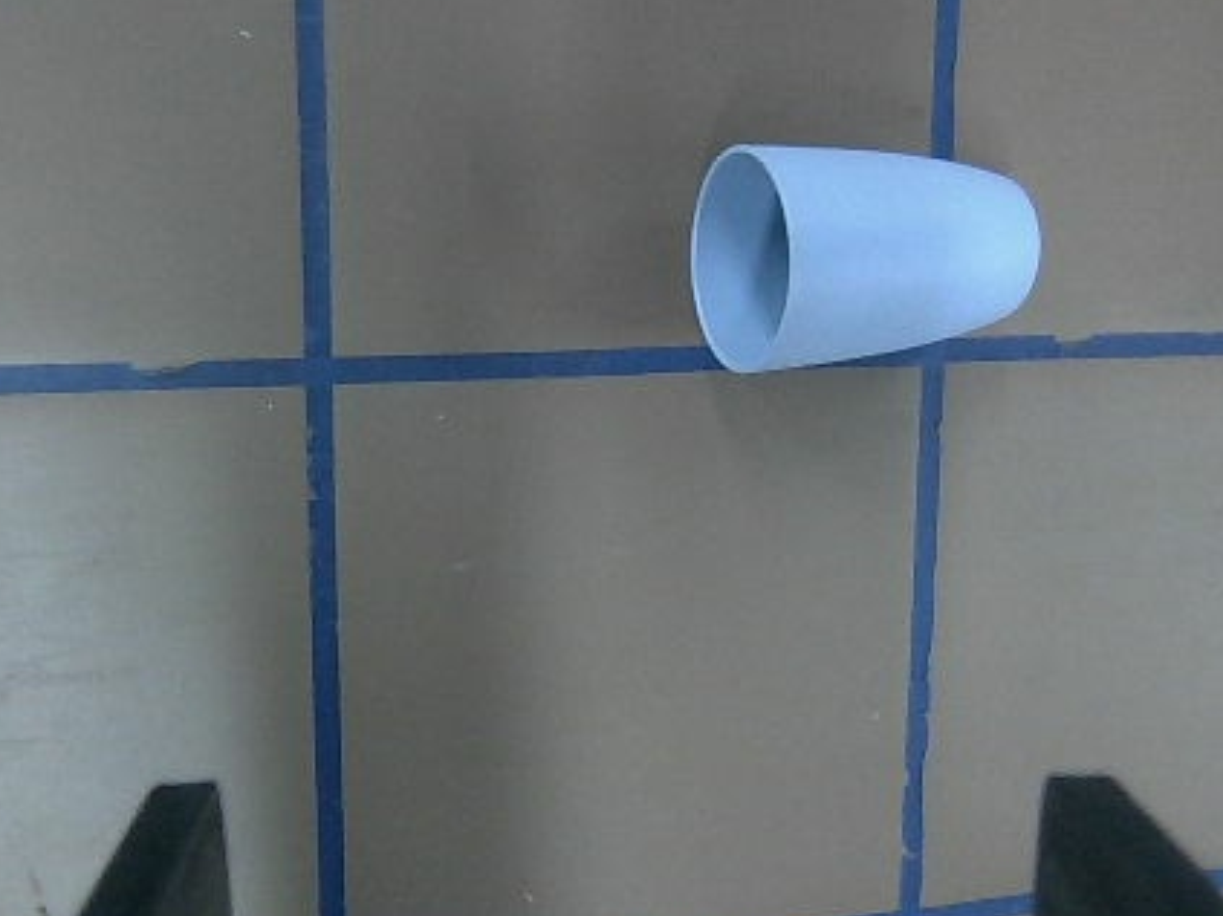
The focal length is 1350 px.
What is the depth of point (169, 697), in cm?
48.2
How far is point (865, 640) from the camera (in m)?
0.542
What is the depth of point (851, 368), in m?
0.523
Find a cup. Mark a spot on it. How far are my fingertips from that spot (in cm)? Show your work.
Where the fingertips would meet: at (629, 808), depth ≈ 15.9 cm
Cup: at (828, 252), depth ≈ 43.3 cm
Ahead = object depth − fingertip depth = 43.3 − 15.9 = 27.4 cm
Right of the fingertips ≈ 8.3 cm
Down from the fingertips ≈ -11.2 cm
Total distance = √(ahead² + right² + down²) = √(27.4² + 8.3² + (-11.2)²) = 30.7 cm
